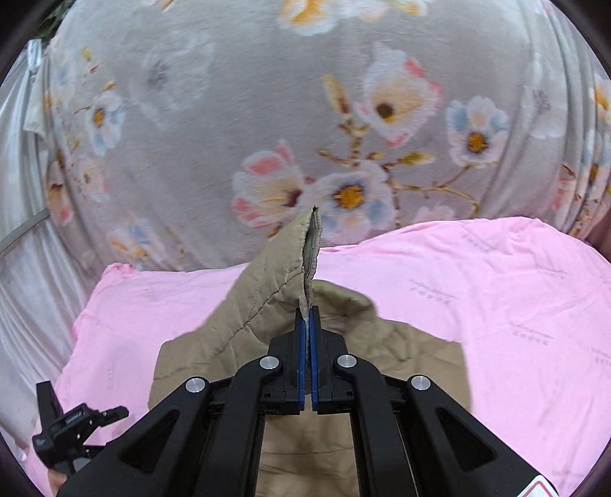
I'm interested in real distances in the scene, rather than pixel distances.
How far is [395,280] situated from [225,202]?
1.279ft

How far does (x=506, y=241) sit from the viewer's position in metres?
0.396

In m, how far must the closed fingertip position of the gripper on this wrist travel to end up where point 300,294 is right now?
0.022

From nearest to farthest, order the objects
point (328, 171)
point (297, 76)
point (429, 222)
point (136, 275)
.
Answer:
point (297, 76), point (328, 171), point (429, 222), point (136, 275)

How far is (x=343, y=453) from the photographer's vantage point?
194 millimetres

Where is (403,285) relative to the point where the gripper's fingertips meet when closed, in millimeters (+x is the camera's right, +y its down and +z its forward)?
(183, 19, 295)

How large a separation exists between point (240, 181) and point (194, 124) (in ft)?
0.511

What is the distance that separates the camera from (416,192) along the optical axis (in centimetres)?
45.1

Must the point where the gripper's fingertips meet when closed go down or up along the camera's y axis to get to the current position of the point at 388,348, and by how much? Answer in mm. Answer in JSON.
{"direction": "down", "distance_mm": 95}

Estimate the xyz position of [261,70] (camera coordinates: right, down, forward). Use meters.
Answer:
(-0.077, -0.313, 0.305)

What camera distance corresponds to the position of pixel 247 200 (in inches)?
19.05

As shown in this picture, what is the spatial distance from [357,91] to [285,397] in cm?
42.5

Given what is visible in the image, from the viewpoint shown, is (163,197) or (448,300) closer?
(448,300)

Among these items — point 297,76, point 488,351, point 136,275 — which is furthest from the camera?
point 136,275

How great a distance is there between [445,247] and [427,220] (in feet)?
0.255

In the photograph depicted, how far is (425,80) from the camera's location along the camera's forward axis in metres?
0.290

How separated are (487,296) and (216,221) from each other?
0.592 m

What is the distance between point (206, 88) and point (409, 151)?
397 mm

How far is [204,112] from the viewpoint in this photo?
1.151 feet

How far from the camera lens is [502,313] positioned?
29.5 centimetres

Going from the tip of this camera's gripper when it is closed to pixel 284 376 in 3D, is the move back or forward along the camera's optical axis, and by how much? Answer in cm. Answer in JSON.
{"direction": "back", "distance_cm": 5.7}

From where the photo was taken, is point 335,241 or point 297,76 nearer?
point 297,76

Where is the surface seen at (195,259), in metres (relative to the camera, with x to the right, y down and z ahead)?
(-0.310, 0.010, 0.606)

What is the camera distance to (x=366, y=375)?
68 mm

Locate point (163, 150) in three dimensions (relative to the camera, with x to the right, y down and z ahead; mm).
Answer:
(-303, -222, 397)

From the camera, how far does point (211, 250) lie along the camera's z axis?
0.582 meters
